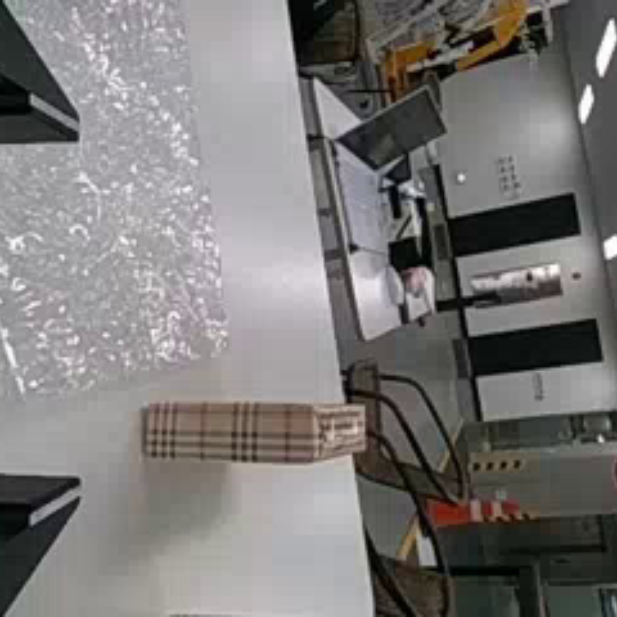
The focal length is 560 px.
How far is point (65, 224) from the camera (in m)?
0.26
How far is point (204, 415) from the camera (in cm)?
30.7
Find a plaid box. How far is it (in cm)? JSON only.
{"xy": [248, 433], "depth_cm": 29.6}
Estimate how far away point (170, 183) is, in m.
0.35
